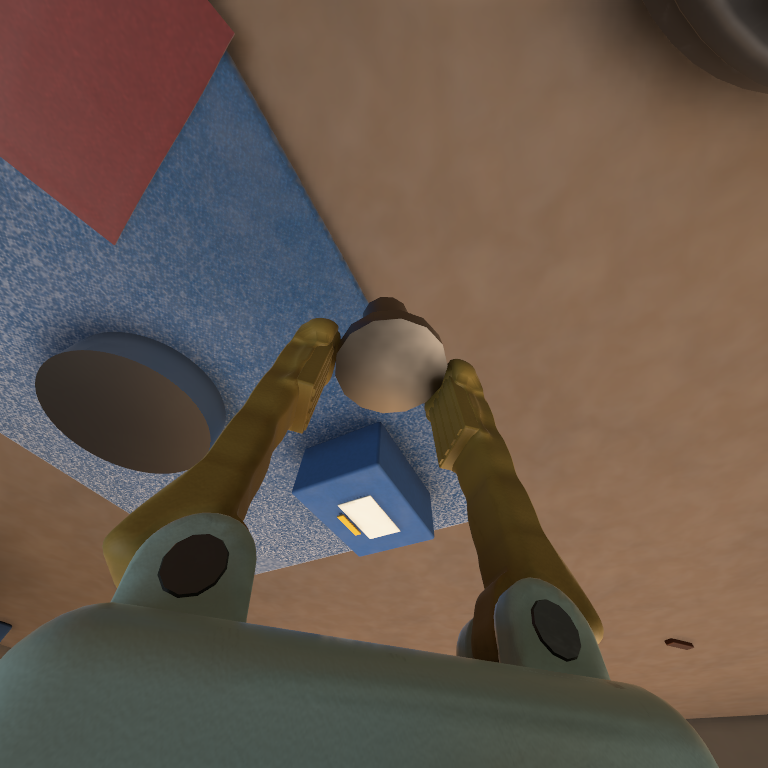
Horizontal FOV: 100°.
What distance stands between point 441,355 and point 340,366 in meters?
0.039

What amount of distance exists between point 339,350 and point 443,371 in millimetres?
41

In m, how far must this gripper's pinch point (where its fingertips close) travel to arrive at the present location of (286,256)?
0.244

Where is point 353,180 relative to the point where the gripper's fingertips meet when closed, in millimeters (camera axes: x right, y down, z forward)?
(-29, -183, 159)

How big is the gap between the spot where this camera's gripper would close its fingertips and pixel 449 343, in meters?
0.267

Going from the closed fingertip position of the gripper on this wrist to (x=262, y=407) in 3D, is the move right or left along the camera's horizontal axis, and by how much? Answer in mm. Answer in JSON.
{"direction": "left", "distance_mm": 33}

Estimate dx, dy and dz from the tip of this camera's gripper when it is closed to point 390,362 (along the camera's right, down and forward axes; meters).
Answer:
(0.002, -0.003, -0.017)

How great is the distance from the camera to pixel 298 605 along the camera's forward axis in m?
0.838

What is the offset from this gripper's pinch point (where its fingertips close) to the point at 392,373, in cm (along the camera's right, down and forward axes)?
(0.3, 0.2, -1.5)

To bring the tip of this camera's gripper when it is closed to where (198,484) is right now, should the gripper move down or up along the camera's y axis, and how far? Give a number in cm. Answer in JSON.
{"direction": "down", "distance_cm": 2.5}

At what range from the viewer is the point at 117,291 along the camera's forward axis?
1.141ft

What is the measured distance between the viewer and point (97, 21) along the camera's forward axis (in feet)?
0.758

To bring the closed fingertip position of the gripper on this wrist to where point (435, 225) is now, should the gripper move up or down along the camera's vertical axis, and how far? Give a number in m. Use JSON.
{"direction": "up", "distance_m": 0.151}

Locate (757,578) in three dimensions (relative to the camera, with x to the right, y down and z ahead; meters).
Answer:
(0.805, 0.419, 0.685)

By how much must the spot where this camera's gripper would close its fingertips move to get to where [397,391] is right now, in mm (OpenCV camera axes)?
(5, 8, -9)

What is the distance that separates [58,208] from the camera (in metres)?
0.303

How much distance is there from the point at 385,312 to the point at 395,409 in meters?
0.042

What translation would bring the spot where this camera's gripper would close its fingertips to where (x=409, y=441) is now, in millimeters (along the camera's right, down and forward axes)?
(37, 89, 328)

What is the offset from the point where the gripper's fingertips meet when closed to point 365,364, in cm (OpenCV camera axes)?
(-0.8, -0.2, -1.6)

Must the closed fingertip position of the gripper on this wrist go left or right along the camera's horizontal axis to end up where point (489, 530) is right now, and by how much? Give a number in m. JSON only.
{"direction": "right", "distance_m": 0.027}
